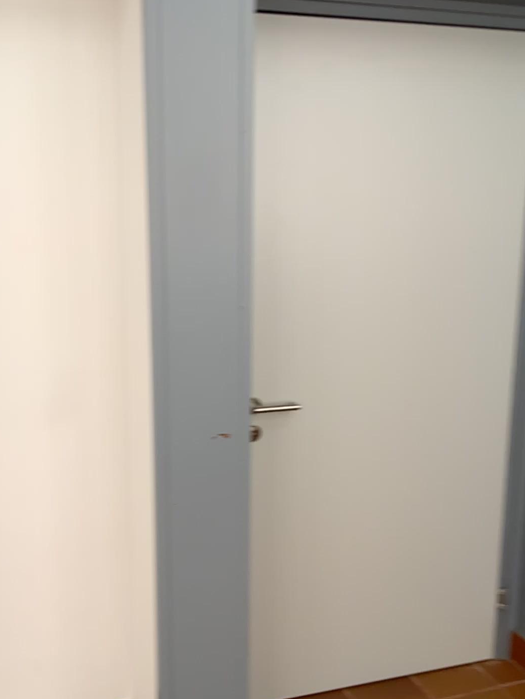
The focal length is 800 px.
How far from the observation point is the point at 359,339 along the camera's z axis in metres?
2.49

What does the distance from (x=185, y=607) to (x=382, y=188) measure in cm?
133

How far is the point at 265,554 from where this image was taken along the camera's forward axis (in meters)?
2.52

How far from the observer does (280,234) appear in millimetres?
2333

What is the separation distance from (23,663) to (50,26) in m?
1.76

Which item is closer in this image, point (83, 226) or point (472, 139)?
point (83, 226)

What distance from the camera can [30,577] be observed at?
2252mm

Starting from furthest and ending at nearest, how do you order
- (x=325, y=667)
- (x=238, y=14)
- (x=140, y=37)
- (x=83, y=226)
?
(x=325, y=667)
(x=83, y=226)
(x=238, y=14)
(x=140, y=37)

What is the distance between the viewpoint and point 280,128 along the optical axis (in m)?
2.28

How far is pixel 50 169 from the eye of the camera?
2070mm

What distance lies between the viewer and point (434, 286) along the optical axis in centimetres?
255

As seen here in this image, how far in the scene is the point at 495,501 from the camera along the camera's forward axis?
2.80 metres

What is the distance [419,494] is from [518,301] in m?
0.71

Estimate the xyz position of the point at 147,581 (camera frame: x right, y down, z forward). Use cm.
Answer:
(-29, 59, 201)

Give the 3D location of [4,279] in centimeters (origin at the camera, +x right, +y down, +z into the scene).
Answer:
(-68, -19, 208)

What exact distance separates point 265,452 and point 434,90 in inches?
47.3

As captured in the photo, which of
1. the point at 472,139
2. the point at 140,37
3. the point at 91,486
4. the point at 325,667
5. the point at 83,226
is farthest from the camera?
the point at 325,667

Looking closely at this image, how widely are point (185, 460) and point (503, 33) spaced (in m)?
1.61

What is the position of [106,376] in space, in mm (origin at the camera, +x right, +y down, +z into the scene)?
(-434, 77, 2209)

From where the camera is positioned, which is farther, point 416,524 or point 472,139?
point 416,524

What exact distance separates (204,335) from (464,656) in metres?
1.70

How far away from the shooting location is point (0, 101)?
78.5 inches
